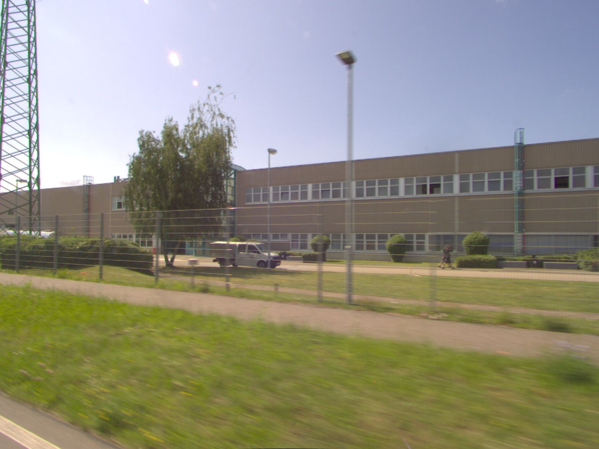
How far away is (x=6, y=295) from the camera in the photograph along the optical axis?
7.85 metres

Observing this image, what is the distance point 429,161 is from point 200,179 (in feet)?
74.5

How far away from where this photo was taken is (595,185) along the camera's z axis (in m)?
31.4

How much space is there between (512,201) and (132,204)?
104 ft

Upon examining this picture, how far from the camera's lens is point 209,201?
2473 cm

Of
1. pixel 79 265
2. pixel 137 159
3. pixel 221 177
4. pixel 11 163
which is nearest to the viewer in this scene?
pixel 79 265

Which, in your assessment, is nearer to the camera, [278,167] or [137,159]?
[137,159]

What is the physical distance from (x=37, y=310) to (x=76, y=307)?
0.62 meters

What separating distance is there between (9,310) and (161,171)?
17087mm

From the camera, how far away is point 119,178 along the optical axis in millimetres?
65236

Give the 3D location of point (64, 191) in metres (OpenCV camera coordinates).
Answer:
(-39.03, -5.24, 59.40)

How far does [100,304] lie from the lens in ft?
22.8

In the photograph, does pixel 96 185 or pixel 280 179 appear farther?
pixel 96 185

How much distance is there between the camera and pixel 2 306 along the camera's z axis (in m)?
6.82

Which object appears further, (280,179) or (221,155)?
(280,179)

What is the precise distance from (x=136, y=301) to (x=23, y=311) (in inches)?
75.1

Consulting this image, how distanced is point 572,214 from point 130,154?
3502 centimetres

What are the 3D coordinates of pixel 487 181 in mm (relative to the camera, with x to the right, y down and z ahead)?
(17203, -3745, 34526)

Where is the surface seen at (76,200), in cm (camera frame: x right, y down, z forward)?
(-3613, -378, 5797)

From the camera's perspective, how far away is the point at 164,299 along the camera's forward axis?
809 cm

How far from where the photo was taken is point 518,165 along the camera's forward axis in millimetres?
33338

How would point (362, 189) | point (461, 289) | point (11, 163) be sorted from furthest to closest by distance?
point (362, 189) → point (11, 163) → point (461, 289)

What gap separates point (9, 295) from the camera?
25.7 feet
